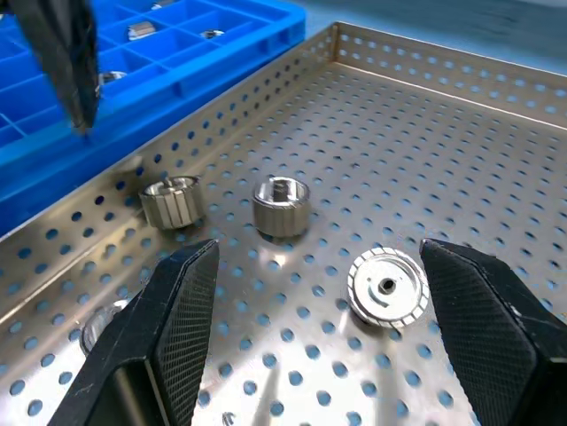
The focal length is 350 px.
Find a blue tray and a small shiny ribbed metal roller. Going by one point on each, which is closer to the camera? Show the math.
Blue tray: at (178, 70), depth ~ 23.9 cm
Small shiny ribbed metal roller: at (282, 208), depth ~ 20.3 cm
Comparison: 20.3 < 23.9
Closer to the camera: small shiny ribbed metal roller
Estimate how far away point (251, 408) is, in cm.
15.3
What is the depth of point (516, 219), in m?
0.220
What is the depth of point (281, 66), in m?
0.304
